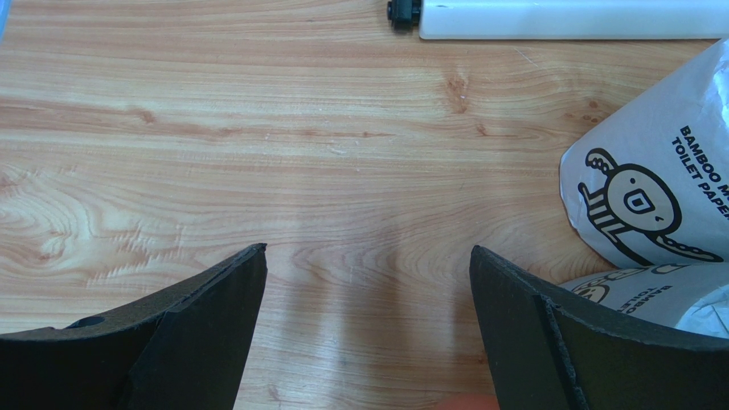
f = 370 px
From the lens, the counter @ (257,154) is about 24 centimeters away.
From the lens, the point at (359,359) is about 22 centimeters away.
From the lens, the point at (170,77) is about 25 centimeters away.
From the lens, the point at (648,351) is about 6 centimeters away.
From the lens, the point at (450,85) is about 25 centimeters away.
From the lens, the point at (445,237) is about 23 centimeters away.
